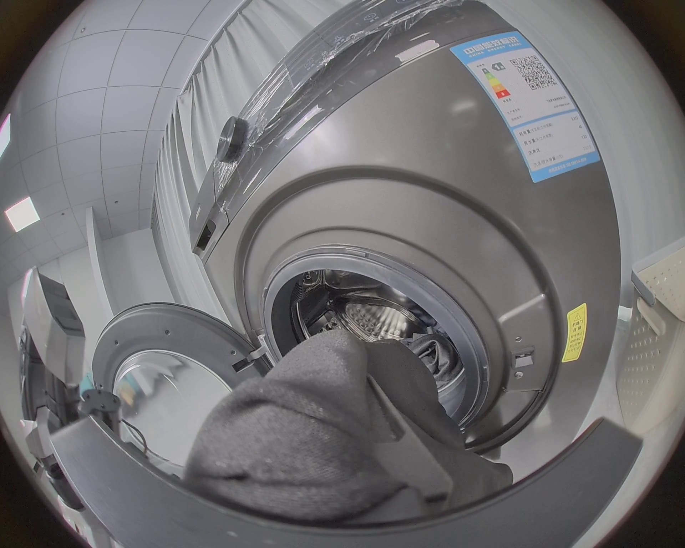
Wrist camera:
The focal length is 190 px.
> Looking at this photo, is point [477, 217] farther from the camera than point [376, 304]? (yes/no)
no
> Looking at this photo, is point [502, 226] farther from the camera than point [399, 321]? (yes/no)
no
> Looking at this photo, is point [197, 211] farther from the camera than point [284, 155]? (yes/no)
yes
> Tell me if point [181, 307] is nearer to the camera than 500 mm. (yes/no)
yes
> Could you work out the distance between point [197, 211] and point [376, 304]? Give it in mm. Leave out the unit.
495
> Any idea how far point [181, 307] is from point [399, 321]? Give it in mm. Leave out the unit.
516
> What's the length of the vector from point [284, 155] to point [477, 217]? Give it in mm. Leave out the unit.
174
